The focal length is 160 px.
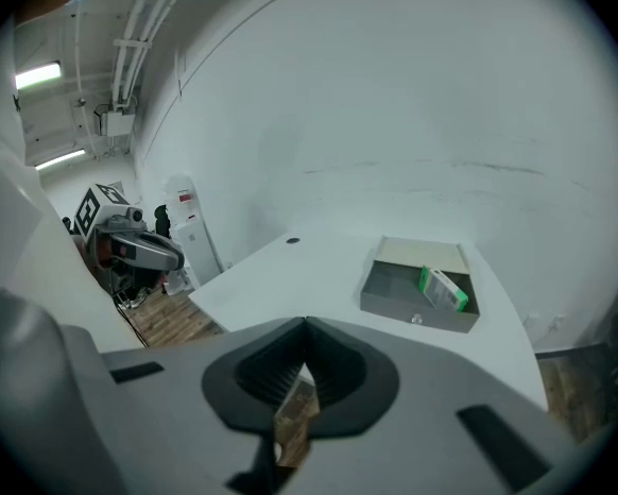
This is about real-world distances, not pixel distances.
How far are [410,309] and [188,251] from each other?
1.68 m

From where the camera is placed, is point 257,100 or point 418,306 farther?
point 257,100

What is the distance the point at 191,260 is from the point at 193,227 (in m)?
0.32

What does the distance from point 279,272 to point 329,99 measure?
2.315 ft

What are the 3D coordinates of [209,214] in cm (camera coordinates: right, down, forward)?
(-89.5, -29.5, 128.6)

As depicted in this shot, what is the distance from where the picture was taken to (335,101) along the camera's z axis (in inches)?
19.53

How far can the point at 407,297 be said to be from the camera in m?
0.34

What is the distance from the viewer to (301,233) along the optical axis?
84.2 cm

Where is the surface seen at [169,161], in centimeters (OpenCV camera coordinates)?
(-167.3, -100.4, 139.2)

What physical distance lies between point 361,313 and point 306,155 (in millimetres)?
661

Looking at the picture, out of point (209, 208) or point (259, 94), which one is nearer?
point (259, 94)

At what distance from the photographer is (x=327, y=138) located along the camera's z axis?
58.3 cm

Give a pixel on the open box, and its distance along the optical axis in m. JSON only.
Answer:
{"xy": [396, 294], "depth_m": 0.356}

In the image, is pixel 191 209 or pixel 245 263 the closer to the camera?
pixel 245 263

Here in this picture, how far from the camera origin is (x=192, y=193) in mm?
1272

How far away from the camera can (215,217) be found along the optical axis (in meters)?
1.25

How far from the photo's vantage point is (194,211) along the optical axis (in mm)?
1334

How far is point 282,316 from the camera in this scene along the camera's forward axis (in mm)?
354
